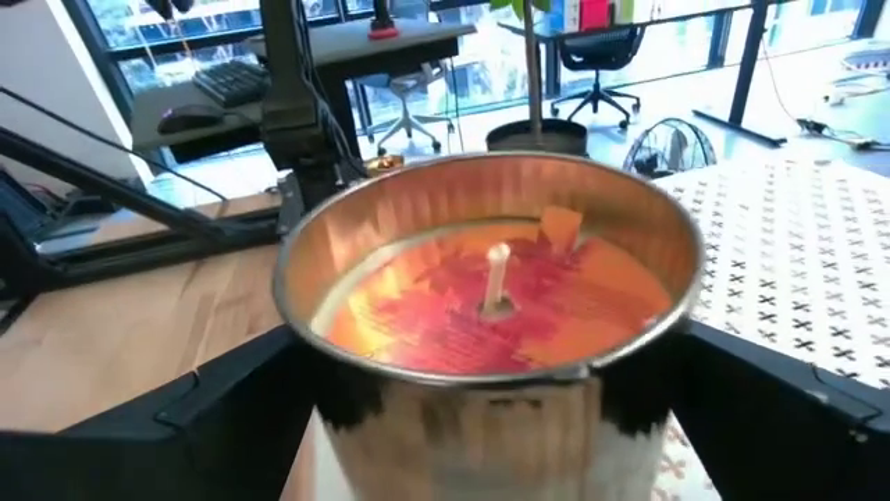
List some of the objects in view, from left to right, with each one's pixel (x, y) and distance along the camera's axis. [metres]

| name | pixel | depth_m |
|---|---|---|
| black computer mouse | [188, 117] | 0.886 |
| black desk | [342, 52] | 0.983 |
| black plant pot | [563, 137] | 0.526 |
| office chair | [609, 50] | 2.884 |
| round black fan | [669, 146] | 1.607 |

